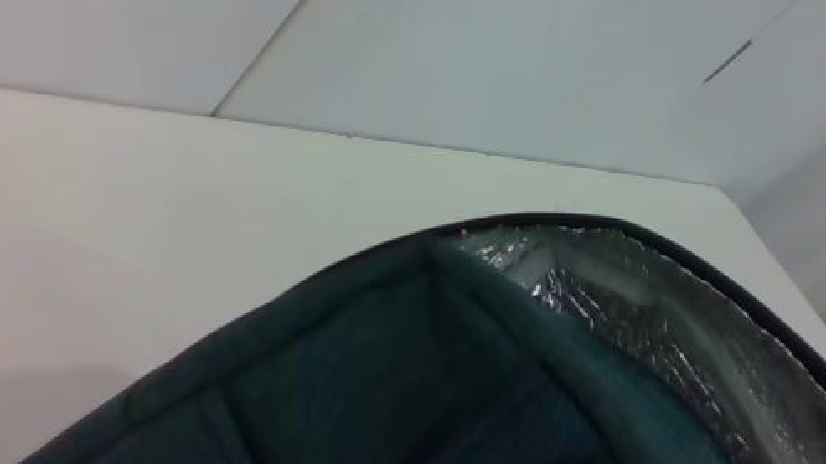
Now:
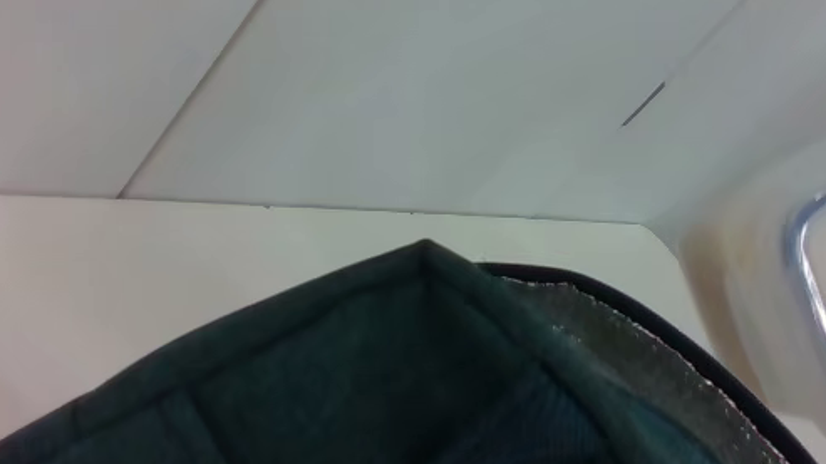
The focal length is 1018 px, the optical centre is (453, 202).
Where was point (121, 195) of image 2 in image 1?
[214, 113]
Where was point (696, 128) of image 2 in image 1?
[779, 90]
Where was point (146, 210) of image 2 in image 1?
[235, 131]
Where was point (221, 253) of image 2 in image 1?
[304, 178]
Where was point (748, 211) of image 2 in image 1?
out of view
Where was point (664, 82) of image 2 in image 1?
[750, 40]
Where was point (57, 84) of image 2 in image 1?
[161, 0]
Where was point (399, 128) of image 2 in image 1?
[481, 68]
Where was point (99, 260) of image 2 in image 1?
[190, 174]
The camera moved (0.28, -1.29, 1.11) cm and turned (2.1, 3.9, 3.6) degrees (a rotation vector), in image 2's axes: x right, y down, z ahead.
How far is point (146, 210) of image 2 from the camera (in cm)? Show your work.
Match in image 1: (235, 131)
Lens distortion: small
Without the rotation = (235, 131) rotated by (-2.1, -3.9, -3.6) degrees = (159, 184)
Parallax in y = 184 − 210 = -26 px
Pixels from centre = 184 − 202 = -18 px
Depth = (focal length × move down − pixels from centre × move ahead) ÷ parallax = (1018 × (-1.29) − (-18) × 1.11) ÷ (-26) = (-1313.22 − (-19.98)) ÷ (-26) = -1293.24 ÷ (-26) = 49.7 cm
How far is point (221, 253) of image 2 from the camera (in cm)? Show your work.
Match in image 1: (304, 178)
Lens distortion: small
Without the rotation = (304, 178) rotated by (-2.1, -3.9, -3.6) degrees = (232, 227)
Parallax in y = 227 − 253 = -26 px
Pixels from centre = 227 − 202 = 25 px
Depth = (focal length × move down − pixels from centre × move ahead) ÷ parallax = (1018 × (-1.29) − 25 × 1.11) ÷ (-26) = (-1313.22 − 27.75) ÷ (-26) = -1340.97 ÷ (-26) = 51.6 cm
